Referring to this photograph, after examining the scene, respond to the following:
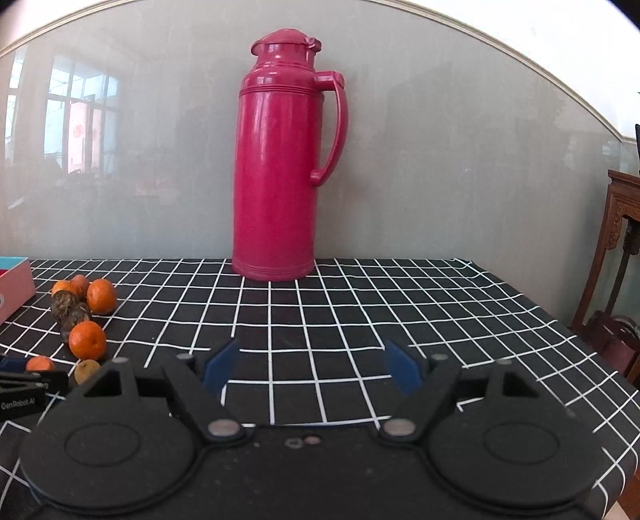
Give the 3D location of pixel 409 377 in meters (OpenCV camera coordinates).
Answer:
(0.034, 0.038, 0.099)

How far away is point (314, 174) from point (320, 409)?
1.013ft

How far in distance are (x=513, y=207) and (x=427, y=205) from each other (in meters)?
0.260

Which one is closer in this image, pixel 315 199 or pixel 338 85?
pixel 338 85

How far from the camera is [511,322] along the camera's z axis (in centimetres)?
35.0

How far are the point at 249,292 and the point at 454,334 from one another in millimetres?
271

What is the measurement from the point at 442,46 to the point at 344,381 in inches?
25.46

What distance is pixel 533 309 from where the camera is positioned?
0.385m

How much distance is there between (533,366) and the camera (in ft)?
0.841

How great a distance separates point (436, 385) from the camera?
0.073m

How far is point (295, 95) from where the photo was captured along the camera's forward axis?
354 mm

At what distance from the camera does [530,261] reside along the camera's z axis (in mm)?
665

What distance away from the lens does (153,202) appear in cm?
47.8

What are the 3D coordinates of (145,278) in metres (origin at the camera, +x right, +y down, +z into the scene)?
(-0.259, 0.009, 0.408)

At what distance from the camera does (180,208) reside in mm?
491

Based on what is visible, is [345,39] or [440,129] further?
[440,129]

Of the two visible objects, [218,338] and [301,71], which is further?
[301,71]

